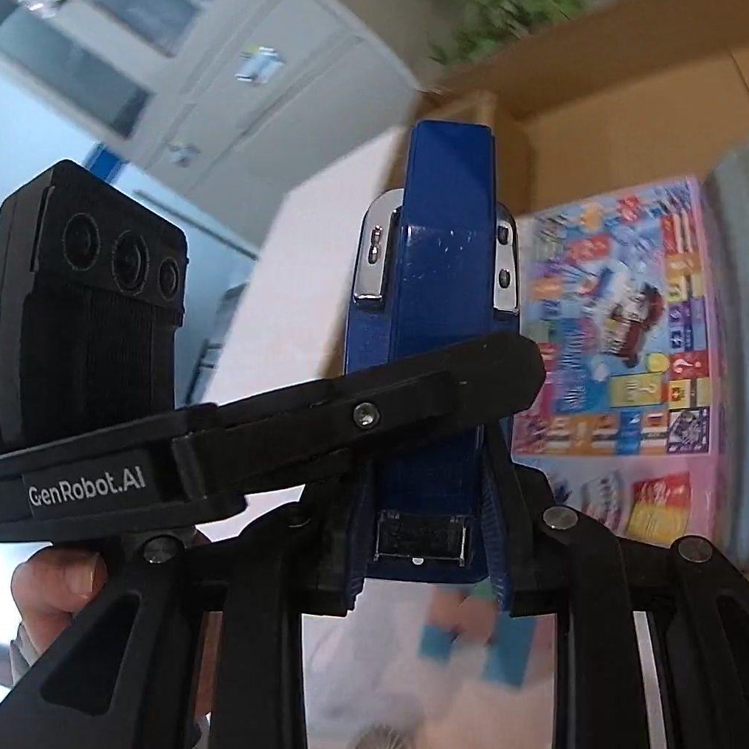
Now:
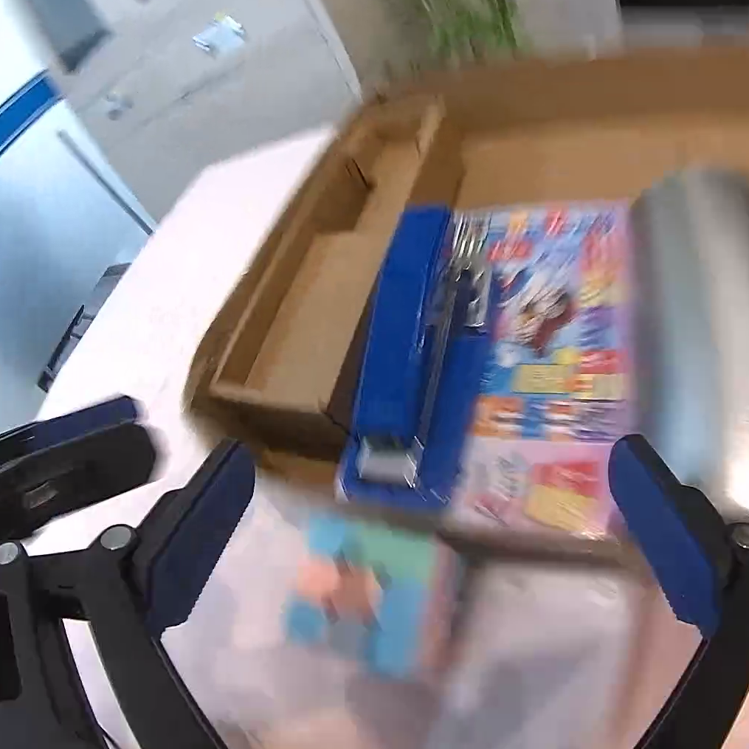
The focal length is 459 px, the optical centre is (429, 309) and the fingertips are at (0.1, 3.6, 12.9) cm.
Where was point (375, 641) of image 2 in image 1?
[496, 655]
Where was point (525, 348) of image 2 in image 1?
[616, 358]
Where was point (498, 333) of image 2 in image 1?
[589, 343]
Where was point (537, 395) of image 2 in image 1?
[632, 408]
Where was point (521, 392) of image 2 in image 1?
[616, 406]
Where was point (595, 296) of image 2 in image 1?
[679, 290]
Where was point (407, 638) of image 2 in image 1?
[523, 652]
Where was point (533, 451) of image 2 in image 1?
[630, 469]
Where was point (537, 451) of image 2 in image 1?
[634, 468]
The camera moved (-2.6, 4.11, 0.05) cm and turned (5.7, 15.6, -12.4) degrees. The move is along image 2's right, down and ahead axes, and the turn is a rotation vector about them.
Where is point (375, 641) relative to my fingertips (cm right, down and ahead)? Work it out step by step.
Match in image 1: (496, 655)
Lens distortion: too large to triangulate
Depth by eye ≈ 14.2 cm
Right of the camera ≈ -2.1 cm
Down from the camera ≈ 12.8 cm
From the fingertips = (right, down, depth) − fingertips = (-2.1, 12.8, 14.2) − (0.1, 3.6, 12.9) = (-2.2, 9.2, 1.3) cm
Is that point where the fingertips would close? no
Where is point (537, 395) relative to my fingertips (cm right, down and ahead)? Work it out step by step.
Match in image 1: (632, 408)
Lens distortion: too large to triangulate
Depth by eye ≈ 19.5 cm
Right of the camera ≈ 4.7 cm
Down from the camera ≈ 3.8 cm
From the fingertips = (right, down, depth) − fingertips = (4.7, 3.8, 19.5) − (0.1, 3.6, 12.9) = (4.6, 0.2, 6.6) cm
Is that point where the fingertips would close? no
